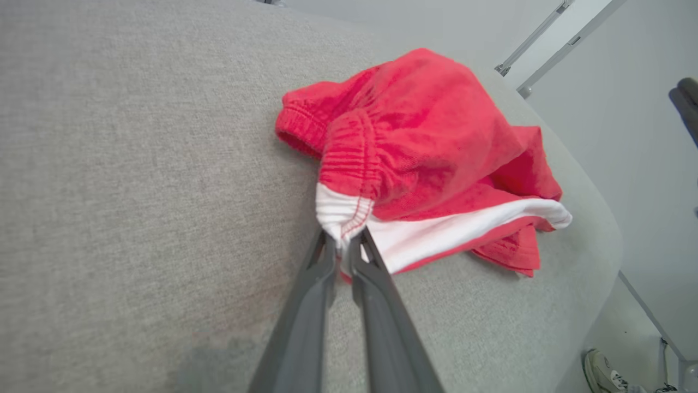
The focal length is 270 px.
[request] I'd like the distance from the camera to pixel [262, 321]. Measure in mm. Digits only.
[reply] 124
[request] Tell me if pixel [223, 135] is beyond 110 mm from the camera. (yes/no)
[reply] yes
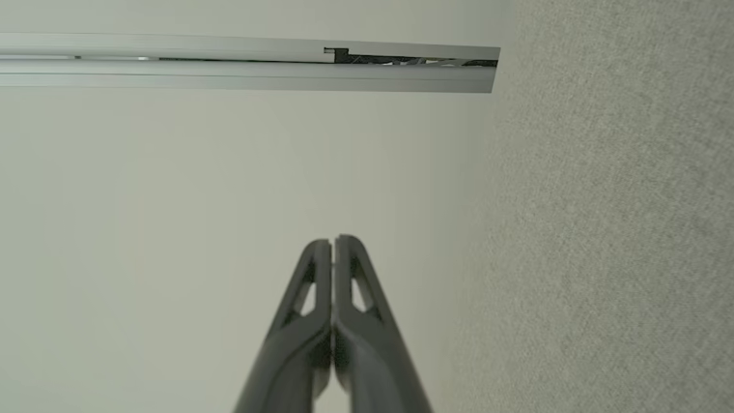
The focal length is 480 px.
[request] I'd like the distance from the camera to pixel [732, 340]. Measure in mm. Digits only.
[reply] 166
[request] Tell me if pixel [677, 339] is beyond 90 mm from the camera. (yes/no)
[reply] yes
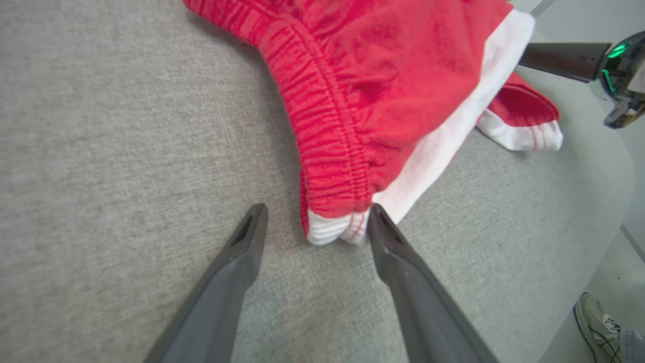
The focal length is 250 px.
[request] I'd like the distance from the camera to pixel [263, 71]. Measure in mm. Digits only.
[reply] 116
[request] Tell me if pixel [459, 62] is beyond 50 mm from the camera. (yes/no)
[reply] yes
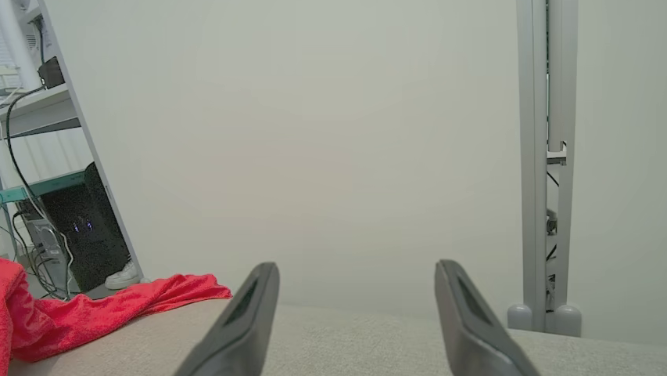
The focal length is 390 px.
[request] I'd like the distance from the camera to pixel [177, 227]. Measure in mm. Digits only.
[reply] 904
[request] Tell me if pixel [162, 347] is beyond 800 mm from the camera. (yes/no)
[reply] no
